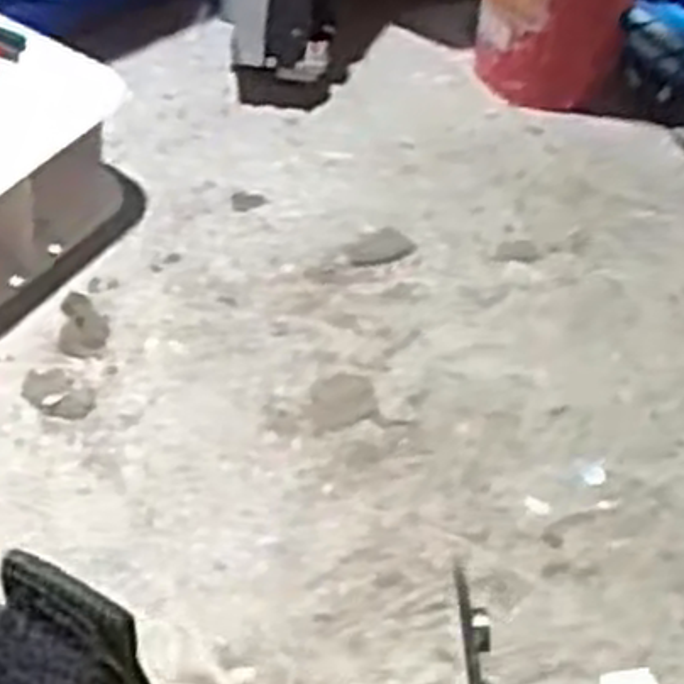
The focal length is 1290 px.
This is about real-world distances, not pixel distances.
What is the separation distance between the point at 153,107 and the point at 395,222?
0.251m

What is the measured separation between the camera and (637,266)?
3.548 feet

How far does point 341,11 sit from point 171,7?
18.3 centimetres

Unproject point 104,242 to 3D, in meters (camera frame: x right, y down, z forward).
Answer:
(-0.198, -0.082, 1.059)

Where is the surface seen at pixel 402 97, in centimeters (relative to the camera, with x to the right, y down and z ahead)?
(5.7, -23.1, 121.0)

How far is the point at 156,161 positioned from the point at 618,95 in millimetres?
464

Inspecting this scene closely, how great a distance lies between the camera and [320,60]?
1166mm

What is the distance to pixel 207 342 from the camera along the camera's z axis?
989 mm

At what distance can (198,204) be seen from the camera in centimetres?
108.1

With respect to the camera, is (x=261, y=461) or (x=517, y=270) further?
(x=517, y=270)

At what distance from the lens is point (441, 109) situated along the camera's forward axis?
3.973ft

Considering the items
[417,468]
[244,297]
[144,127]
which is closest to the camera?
[417,468]

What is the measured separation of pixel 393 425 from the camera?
94.5 cm

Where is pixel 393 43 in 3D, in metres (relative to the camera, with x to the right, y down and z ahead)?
(0.051, -0.292, 1.247)

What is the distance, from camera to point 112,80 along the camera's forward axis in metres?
1.020

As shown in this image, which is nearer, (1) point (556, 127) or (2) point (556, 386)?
(2) point (556, 386)

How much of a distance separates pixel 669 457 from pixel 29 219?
51.0 centimetres

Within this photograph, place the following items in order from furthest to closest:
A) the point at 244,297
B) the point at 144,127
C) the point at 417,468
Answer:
1. the point at 144,127
2. the point at 244,297
3. the point at 417,468

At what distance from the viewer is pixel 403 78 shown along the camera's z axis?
4.018 feet

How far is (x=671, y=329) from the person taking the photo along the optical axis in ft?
3.414

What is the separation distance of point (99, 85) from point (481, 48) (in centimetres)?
38.5

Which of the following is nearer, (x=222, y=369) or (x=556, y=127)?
(x=222, y=369)

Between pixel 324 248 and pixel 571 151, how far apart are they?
0.874 feet
